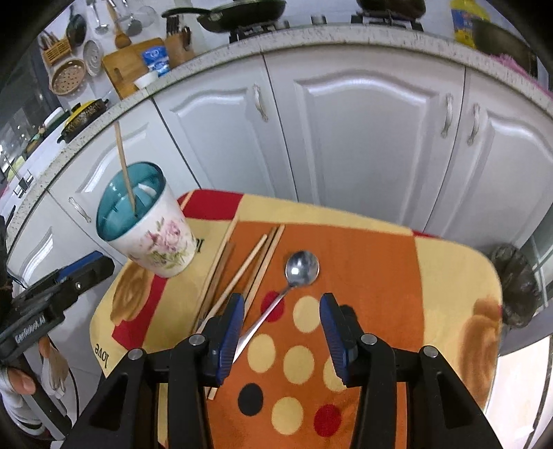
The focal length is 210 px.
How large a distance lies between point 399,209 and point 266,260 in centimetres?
50.2

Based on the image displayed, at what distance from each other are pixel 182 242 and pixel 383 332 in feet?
0.88

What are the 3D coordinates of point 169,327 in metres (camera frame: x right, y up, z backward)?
(-0.143, -0.108, -0.238)

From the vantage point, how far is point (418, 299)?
7.62 inches

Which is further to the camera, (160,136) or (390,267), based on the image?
(160,136)

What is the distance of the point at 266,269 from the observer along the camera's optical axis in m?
0.26

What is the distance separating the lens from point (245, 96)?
1.474ft

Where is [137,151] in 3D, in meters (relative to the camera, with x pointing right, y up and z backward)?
(-0.476, 0.318, -0.551)

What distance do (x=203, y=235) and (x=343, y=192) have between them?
0.45 metres

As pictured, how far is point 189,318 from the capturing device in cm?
24.2

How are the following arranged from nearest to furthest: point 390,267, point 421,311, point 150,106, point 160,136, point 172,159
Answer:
point 421,311 → point 390,267 → point 150,106 → point 160,136 → point 172,159

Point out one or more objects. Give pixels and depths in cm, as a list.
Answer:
- metal spoon [299, 271]: 22.9 cm
- white floral holder [154, 238]: 22.4 cm

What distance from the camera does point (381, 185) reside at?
52.9cm

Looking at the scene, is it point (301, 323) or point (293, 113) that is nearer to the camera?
point (301, 323)

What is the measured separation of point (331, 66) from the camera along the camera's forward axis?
318 mm

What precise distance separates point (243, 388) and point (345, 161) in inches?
21.45

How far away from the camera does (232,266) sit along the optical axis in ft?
0.90

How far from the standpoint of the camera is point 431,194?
46.6cm
